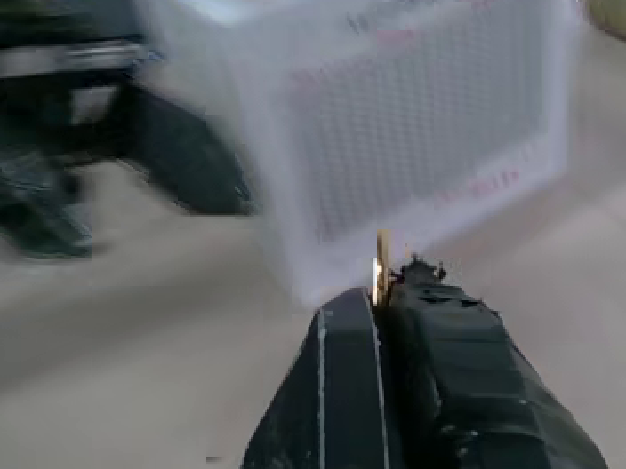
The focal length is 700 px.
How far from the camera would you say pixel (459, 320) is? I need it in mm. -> 76
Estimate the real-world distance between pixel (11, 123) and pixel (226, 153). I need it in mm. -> 56
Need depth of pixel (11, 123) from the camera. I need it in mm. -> 181
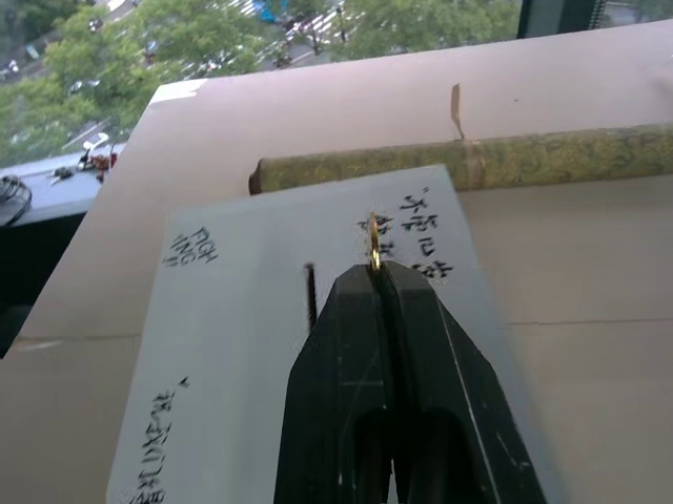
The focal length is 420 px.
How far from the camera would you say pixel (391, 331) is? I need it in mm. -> 70
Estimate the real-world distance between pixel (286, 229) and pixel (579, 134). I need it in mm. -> 266
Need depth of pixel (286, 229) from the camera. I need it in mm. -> 139
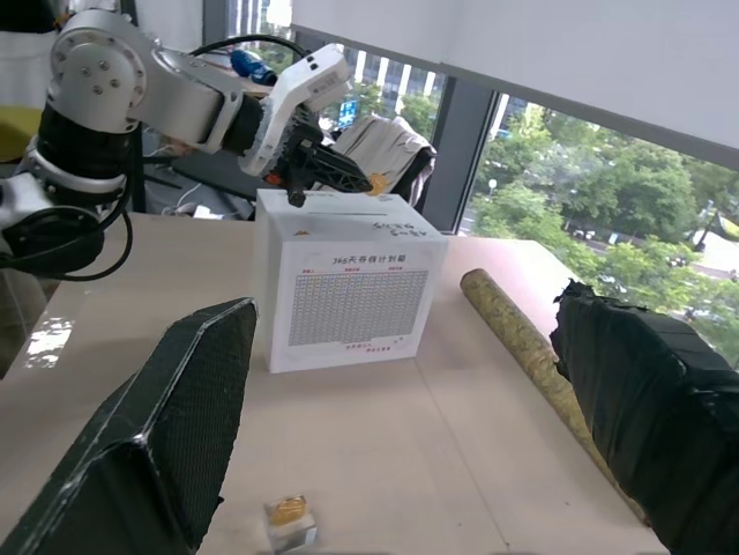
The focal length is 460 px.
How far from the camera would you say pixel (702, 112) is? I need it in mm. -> 506
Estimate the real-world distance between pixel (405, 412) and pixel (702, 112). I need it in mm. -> 467
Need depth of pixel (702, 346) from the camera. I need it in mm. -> 69
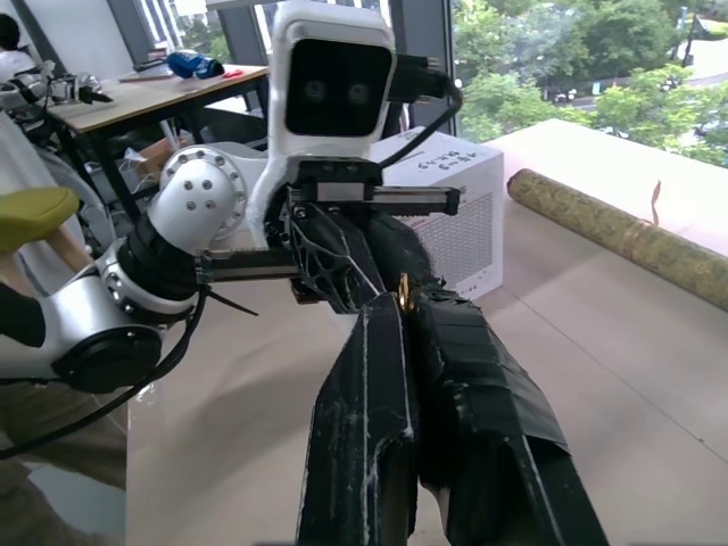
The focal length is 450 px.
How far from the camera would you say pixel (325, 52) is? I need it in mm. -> 162
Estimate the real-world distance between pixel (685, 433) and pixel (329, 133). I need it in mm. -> 287
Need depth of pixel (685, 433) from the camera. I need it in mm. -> 282
